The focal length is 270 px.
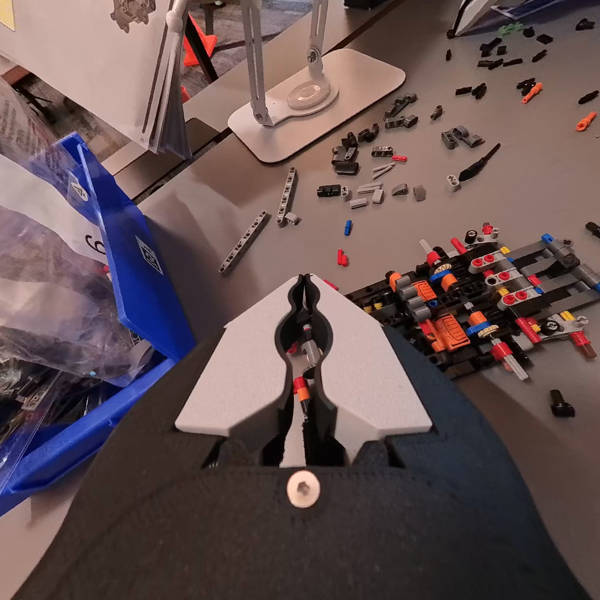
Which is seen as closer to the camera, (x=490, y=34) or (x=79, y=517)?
(x=79, y=517)

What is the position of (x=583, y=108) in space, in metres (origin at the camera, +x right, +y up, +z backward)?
(0.277, 0.187, -0.257)

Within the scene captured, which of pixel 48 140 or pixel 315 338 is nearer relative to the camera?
pixel 315 338

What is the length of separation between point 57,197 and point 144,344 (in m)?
0.11

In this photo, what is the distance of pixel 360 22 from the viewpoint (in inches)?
18.13

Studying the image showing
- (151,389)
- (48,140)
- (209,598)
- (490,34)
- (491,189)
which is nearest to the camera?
(209,598)

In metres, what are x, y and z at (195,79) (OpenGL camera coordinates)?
(-0.931, 1.959, -2.421)

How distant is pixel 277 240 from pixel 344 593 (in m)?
0.27

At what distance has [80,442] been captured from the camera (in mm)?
185

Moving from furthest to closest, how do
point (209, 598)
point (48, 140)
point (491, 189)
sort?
1. point (491, 189)
2. point (48, 140)
3. point (209, 598)

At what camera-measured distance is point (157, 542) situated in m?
0.04

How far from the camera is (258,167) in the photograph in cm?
35.2

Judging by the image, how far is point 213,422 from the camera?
0.212ft

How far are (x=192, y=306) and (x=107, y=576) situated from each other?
25.2 cm

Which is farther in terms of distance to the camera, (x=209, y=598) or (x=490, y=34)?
(x=490, y=34)

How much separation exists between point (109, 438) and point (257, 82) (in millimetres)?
389

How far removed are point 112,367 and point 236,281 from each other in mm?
130

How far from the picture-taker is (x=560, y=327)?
165 millimetres

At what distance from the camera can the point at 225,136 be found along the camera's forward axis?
16.69 inches

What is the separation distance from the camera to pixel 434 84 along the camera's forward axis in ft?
1.10

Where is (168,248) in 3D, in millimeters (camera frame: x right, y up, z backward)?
(-159, 62, -326)

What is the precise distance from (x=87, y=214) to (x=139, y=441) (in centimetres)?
21.4

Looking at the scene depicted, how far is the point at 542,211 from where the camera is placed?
0.22m
